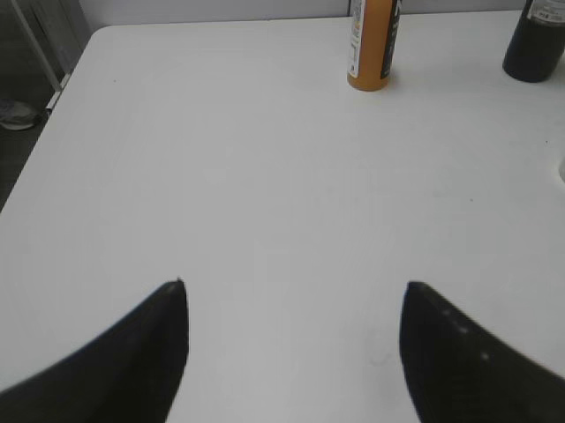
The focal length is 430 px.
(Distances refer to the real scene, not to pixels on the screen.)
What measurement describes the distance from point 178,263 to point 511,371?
32.7cm

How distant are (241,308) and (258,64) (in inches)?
13.76

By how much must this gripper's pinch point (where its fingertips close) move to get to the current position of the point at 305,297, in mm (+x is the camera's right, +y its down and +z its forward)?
(16, 49, 230)

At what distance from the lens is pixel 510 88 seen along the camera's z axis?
526 millimetres

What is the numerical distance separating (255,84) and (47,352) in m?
0.367

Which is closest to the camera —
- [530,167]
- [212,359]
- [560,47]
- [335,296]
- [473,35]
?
[212,359]

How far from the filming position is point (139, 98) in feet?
1.749

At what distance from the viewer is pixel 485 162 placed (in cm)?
44.5

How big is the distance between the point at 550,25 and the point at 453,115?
5.52 inches

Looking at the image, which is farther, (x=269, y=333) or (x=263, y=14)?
(x=263, y=14)

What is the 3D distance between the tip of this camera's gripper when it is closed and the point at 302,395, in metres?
0.210

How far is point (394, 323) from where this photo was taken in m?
0.333

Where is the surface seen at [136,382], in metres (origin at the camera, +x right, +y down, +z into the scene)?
(-0.028, 0.036, 0.085)

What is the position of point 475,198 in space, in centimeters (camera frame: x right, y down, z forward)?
(18.2, 0.2, 41.3)

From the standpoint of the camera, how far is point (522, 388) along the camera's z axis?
7.0 centimetres

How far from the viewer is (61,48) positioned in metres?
1.371

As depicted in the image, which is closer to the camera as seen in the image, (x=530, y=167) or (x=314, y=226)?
(x=314, y=226)

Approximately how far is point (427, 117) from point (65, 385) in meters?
0.484

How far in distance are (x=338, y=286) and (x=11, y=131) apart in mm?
1543

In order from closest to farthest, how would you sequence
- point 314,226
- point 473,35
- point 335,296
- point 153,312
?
point 153,312
point 335,296
point 314,226
point 473,35

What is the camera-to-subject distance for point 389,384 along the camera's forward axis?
30.5 cm

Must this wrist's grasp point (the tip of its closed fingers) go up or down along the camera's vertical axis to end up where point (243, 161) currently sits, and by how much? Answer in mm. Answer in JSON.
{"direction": "up", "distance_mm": 69}

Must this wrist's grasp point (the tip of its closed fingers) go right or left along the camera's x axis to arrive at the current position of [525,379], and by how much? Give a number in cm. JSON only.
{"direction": "right", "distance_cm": 3.8}

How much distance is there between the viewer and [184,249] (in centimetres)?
38.4

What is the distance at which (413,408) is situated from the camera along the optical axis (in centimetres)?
29.4

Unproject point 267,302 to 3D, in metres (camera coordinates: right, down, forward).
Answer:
(-0.012, 0.085, 0.348)

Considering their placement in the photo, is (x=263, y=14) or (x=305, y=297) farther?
(x=263, y=14)
